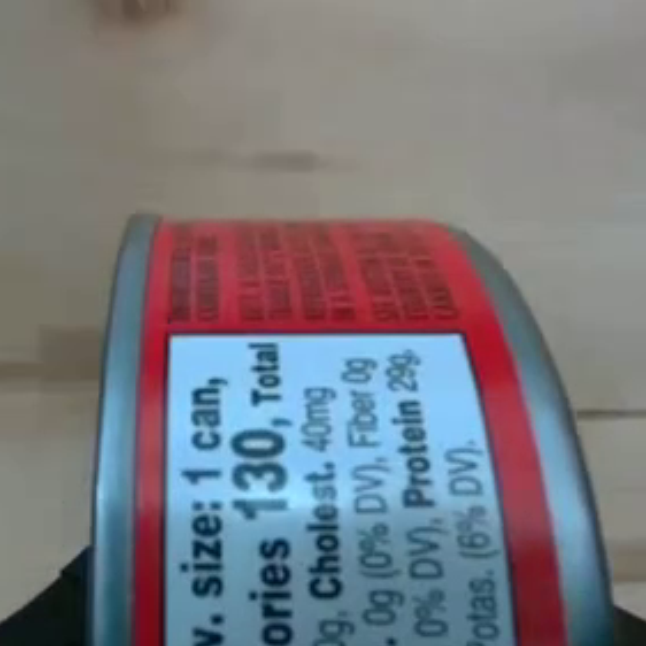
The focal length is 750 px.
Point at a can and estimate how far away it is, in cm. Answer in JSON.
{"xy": [350, 635], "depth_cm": 5.8}
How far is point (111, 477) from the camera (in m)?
0.063
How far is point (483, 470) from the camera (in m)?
0.064
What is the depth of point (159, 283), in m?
0.076
